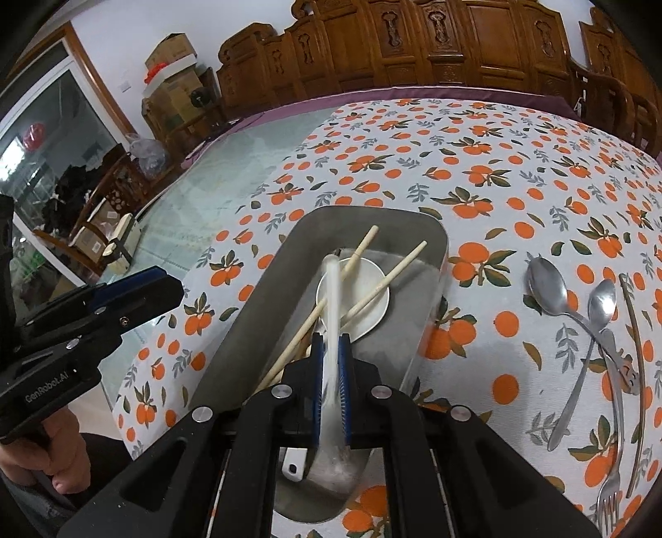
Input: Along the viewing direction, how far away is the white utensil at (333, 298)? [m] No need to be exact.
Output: Depth: 0.14 meters.
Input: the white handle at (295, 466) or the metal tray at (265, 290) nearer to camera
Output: The white handle, it seems.
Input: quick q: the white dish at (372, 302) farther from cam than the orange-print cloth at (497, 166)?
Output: No
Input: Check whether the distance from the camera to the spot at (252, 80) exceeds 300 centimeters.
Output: No
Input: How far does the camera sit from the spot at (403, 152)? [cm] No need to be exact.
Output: It's 32 centimeters away.
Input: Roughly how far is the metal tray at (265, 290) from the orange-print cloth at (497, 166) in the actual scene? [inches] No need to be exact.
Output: The distance is about 12 inches.
